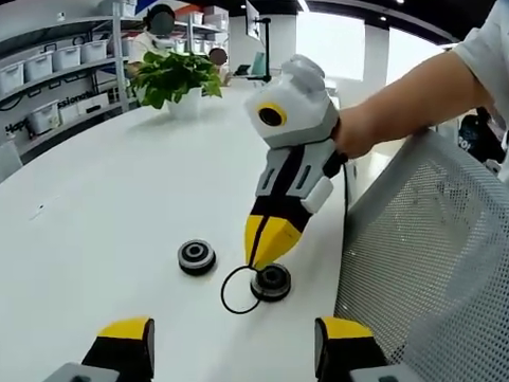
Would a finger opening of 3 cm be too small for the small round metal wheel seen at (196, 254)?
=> Yes
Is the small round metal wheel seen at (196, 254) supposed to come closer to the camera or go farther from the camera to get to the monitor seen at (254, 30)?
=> Farther
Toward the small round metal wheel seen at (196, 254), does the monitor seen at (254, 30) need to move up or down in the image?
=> Down
